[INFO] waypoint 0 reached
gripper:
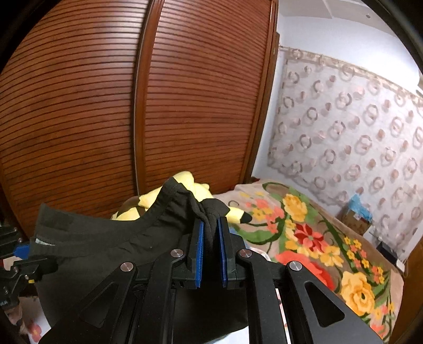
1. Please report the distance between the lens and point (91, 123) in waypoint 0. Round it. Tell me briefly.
I'd say 0.48m.
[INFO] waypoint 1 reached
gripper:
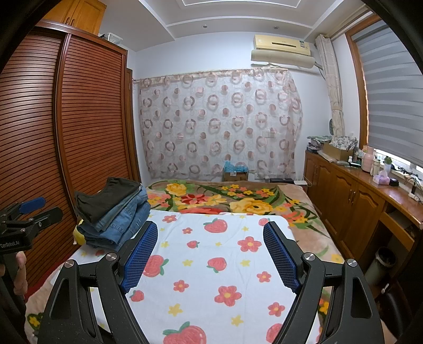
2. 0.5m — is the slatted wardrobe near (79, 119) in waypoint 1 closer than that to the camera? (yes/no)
no
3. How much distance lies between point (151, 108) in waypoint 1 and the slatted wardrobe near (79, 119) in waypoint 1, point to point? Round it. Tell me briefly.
About 1.51m apart.
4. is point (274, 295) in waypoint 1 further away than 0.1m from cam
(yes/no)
yes
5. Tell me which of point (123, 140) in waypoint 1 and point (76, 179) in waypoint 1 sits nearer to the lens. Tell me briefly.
Point (76, 179) in waypoint 1 is in front.
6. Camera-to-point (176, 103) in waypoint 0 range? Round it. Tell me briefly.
Depth: 0.67m.
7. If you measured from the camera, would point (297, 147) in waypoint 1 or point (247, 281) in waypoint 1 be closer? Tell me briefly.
Going with point (247, 281) in waypoint 1.
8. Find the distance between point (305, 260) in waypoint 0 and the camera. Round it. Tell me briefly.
The camera is 0.58m from point (305, 260) in waypoint 0.
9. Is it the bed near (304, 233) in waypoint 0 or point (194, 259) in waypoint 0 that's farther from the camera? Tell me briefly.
I think the bed near (304, 233) in waypoint 0.
